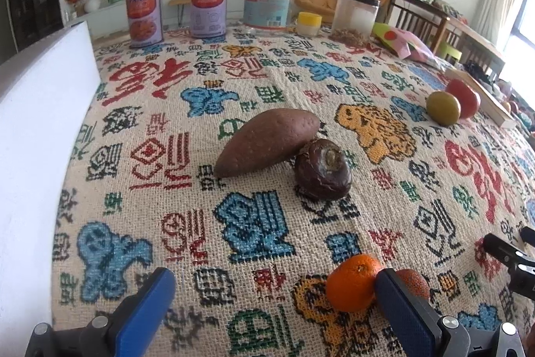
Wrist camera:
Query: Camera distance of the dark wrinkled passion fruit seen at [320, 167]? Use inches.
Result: I'd estimate 6.2 inches.
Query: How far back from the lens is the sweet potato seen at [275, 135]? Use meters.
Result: I'd estimate 0.159 meters.
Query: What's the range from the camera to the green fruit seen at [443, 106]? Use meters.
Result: Approximately 0.247 meters.
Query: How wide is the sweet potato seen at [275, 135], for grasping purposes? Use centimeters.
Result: 3.6 centimeters, roughly.
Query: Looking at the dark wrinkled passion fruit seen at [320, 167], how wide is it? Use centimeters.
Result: Best guess: 3.9 centimeters.
